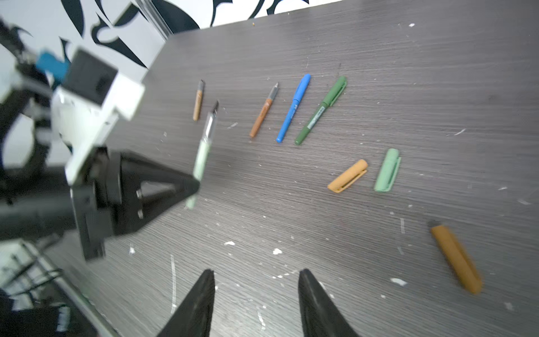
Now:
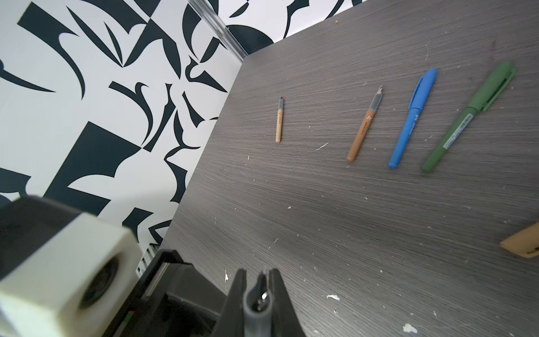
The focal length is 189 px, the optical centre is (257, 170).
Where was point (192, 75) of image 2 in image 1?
[101, 37]
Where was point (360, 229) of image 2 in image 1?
[254, 188]
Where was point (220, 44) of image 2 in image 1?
[140, 13]
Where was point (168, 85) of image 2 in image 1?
[64, 41]
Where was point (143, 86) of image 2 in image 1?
[25, 34]
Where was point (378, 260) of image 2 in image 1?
[263, 209]
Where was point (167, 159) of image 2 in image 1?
hidden
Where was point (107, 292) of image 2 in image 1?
moved
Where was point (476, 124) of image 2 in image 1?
[326, 114]
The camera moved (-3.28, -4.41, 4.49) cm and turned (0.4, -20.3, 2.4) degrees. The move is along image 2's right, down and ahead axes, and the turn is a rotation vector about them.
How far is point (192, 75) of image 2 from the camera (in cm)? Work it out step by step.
Match in image 1: (101, 37)
Lens distortion: small, but non-square pixels can throw off triangulation
Depth by eye ≈ 65.5 cm
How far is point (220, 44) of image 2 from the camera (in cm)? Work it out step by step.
Match in image 1: (140, 13)
Lens distortion: small, but non-square pixels can throw off triangulation
Depth by eye ≈ 70.2 cm
